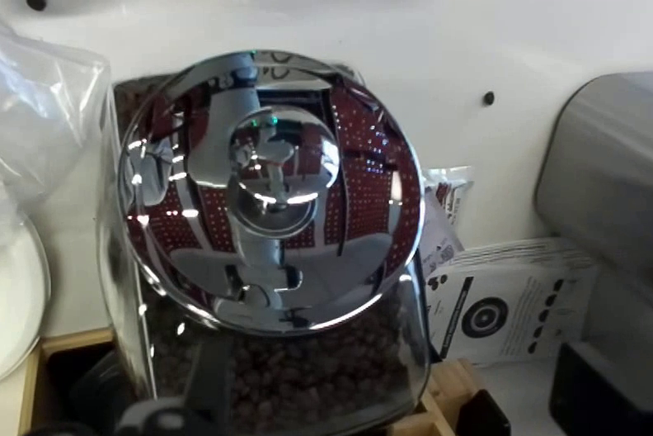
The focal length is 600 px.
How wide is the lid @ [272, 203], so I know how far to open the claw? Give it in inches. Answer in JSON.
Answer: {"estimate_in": 4.8}
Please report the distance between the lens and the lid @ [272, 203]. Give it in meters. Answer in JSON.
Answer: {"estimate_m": 0.229}
